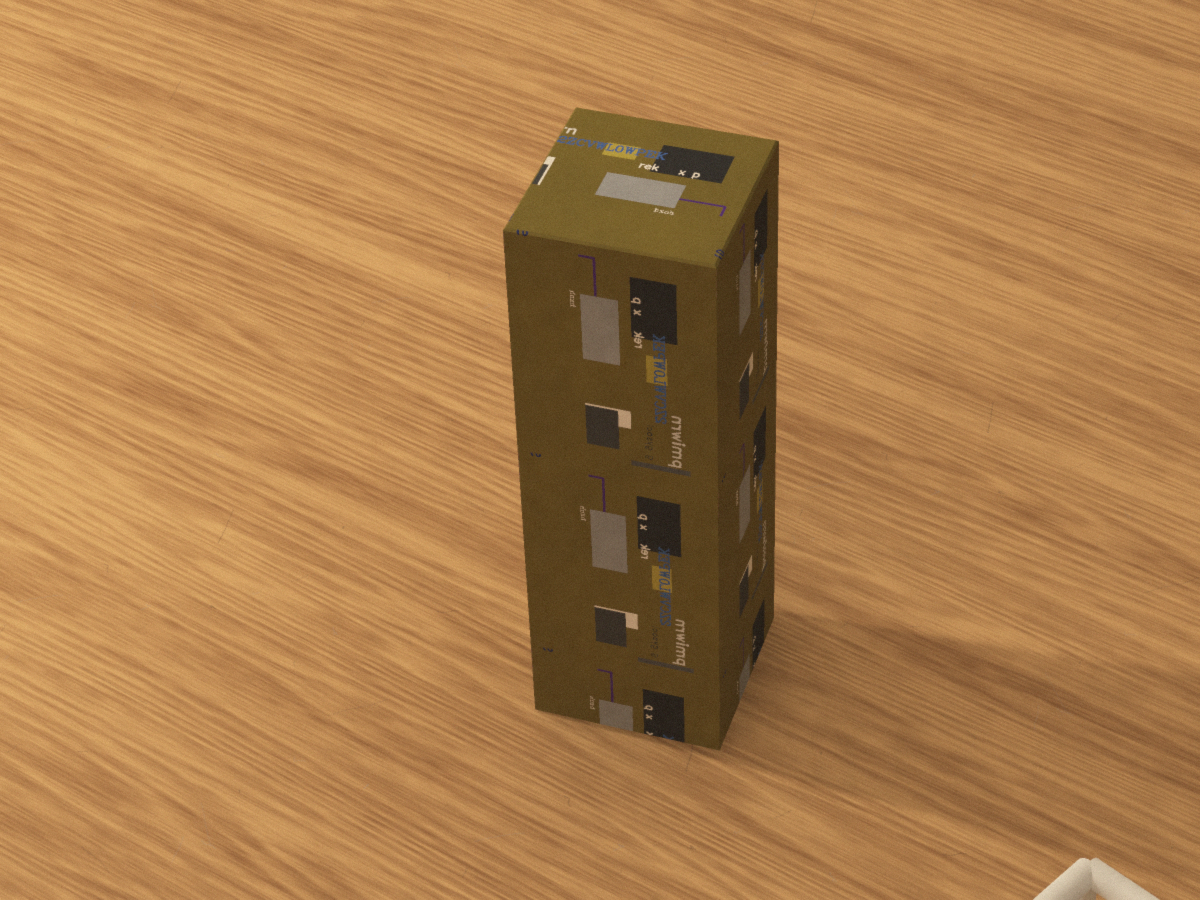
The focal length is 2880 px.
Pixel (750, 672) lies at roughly 100.9 centimetres from the camera.
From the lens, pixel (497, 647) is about 102.6 centimetres away.
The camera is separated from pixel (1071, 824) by 95.5 centimetres.
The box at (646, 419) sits 89.5 centimetres from the camera.
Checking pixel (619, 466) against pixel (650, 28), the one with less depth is pixel (619, 466).
